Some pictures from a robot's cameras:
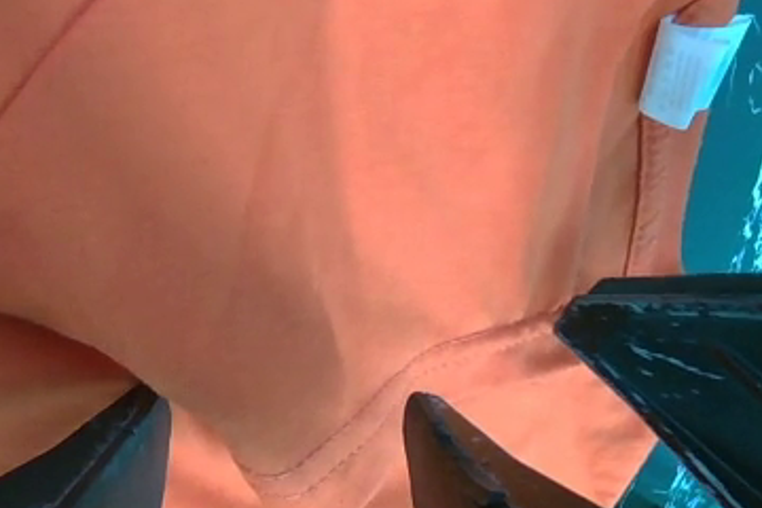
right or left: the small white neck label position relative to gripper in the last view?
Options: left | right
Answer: right
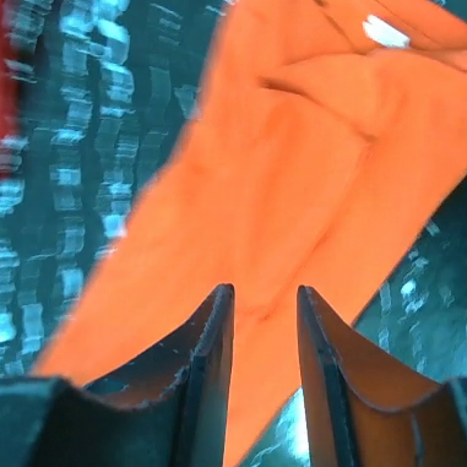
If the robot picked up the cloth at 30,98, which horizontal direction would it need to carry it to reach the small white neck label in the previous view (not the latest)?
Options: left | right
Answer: right
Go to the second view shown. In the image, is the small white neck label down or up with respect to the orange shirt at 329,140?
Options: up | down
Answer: up
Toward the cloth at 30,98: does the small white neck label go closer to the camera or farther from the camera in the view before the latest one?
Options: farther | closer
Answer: closer
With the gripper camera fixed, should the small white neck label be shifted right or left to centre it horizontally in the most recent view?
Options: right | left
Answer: left
